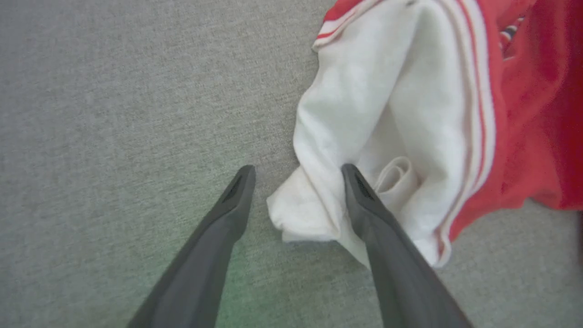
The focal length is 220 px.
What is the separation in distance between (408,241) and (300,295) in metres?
0.053

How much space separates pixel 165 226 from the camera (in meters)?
0.096

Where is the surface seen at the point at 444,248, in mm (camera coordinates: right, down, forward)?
(58, 35, 81)

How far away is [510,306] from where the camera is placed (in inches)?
3.73

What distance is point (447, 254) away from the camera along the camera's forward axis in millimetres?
81

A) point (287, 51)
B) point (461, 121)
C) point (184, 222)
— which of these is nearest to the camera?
point (461, 121)

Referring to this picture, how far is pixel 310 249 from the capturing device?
0.096m

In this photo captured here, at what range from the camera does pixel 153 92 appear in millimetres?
112

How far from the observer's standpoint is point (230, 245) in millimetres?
75

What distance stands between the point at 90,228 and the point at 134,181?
27 mm

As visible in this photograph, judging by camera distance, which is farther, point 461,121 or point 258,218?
point 258,218

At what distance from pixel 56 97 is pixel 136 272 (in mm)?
101

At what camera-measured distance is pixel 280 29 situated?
12.4 centimetres

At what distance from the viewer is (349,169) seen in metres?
0.098

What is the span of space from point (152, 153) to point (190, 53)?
5.7 centimetres

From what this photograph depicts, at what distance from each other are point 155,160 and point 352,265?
0.101 metres

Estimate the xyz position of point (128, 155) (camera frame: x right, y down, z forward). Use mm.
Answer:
(-77, 0, 103)

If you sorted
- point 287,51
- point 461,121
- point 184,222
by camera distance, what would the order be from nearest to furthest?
1. point 461,121
2. point 184,222
3. point 287,51

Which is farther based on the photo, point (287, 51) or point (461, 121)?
point (287, 51)

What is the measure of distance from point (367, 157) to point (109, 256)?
0.124 m

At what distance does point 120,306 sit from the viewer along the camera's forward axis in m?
0.089

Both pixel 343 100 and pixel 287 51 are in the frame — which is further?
pixel 287 51

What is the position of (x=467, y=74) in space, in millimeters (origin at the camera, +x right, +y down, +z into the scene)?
(62, -28, 76)
